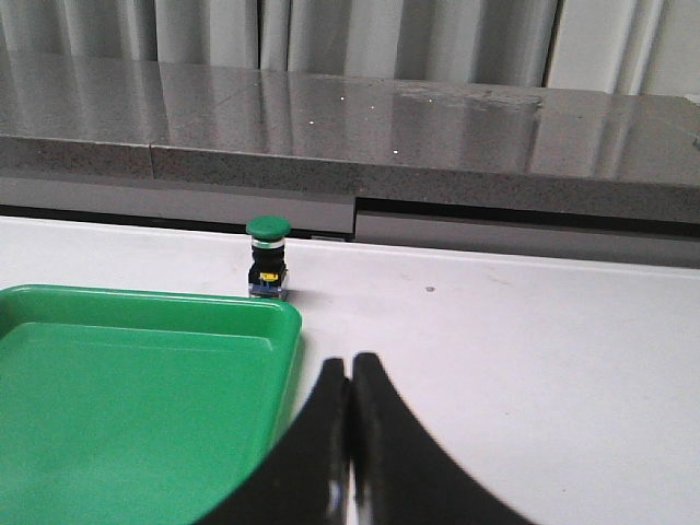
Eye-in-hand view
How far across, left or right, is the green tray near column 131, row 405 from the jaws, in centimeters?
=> 14.9 centimeters to the left.
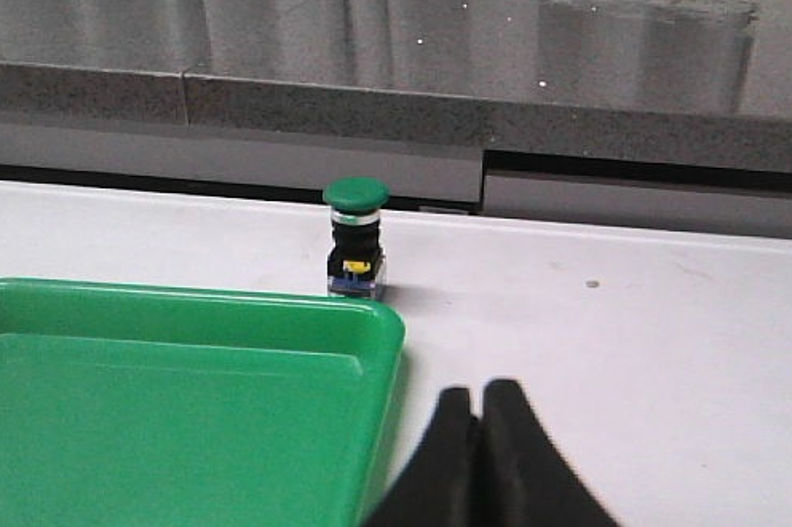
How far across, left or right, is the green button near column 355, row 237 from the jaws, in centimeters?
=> 7.2 centimeters to the left.
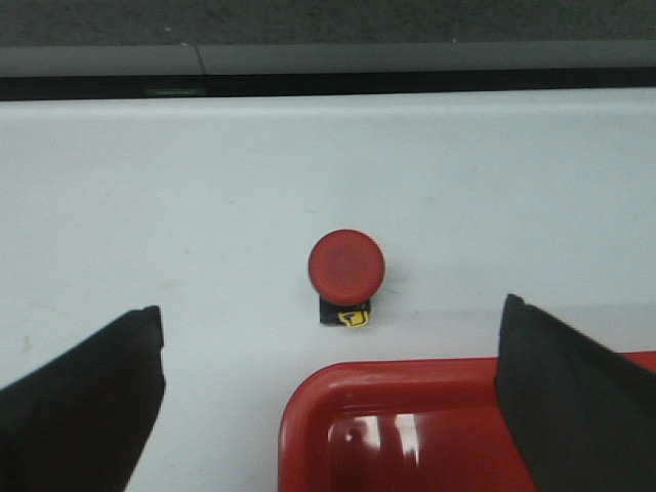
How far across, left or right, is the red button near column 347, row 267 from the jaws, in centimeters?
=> 1.1 centimeters to the right.
